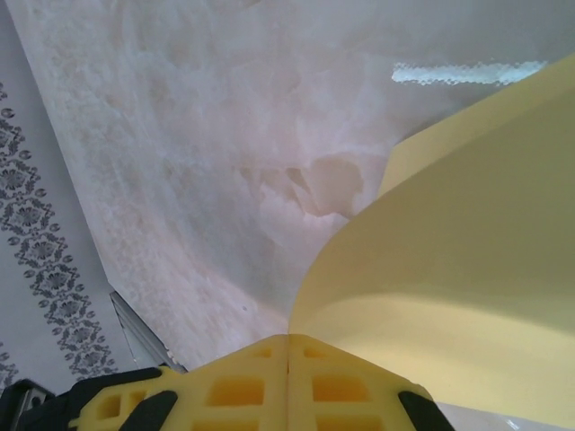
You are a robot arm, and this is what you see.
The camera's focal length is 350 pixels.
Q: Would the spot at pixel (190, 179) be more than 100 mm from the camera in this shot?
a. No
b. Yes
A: b. Yes
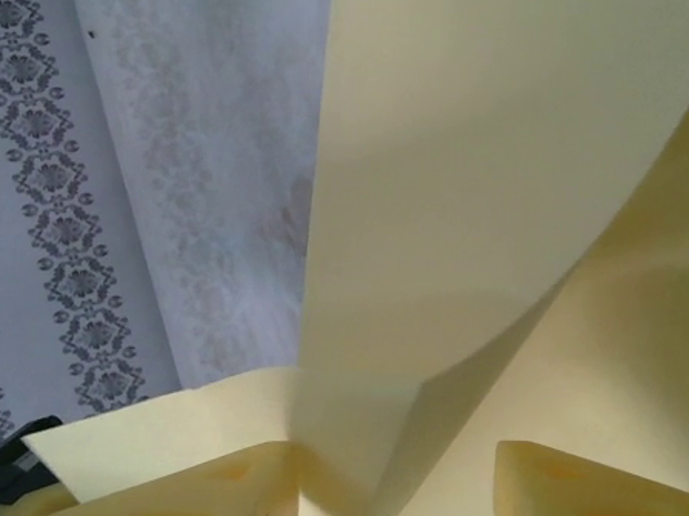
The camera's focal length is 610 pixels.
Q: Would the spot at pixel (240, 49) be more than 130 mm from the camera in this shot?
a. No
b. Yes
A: b. Yes
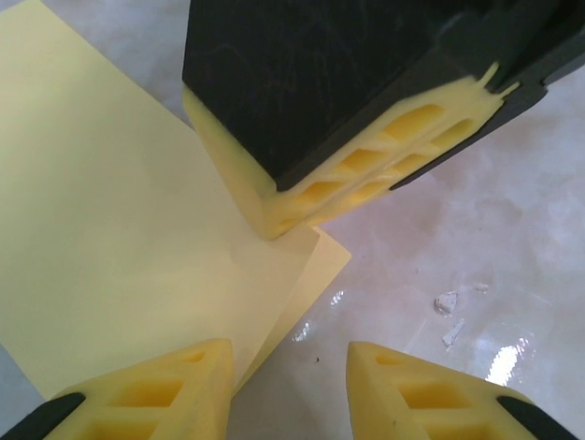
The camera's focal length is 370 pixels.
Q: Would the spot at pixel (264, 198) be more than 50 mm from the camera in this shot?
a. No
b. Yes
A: b. Yes
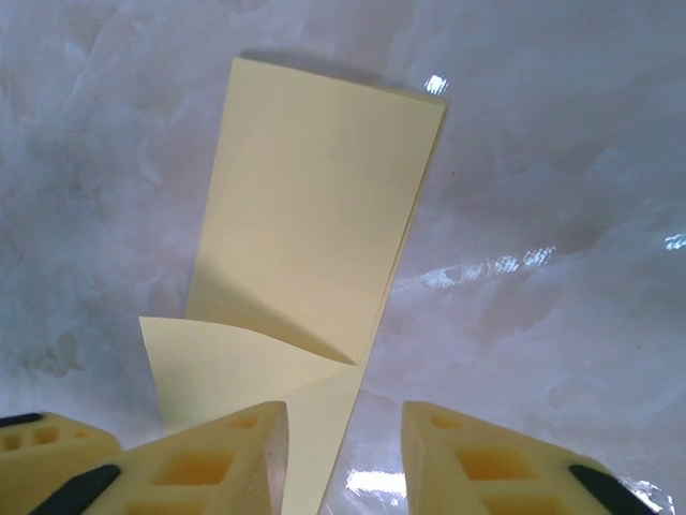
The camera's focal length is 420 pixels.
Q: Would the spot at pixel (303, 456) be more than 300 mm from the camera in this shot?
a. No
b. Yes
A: a. No
